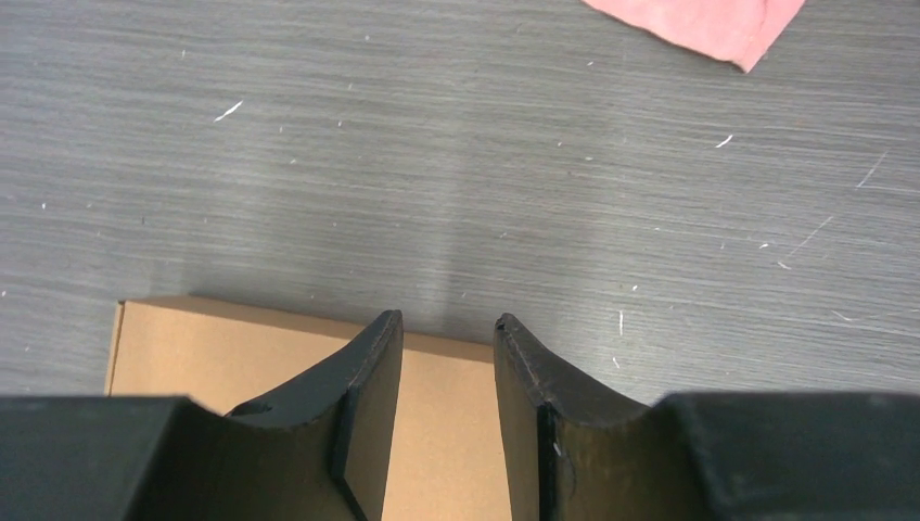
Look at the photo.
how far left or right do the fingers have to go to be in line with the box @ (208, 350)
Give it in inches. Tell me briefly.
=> That's 5.4 inches to the left.
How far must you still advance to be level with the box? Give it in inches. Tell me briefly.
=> 2.1 inches along the approach axis.
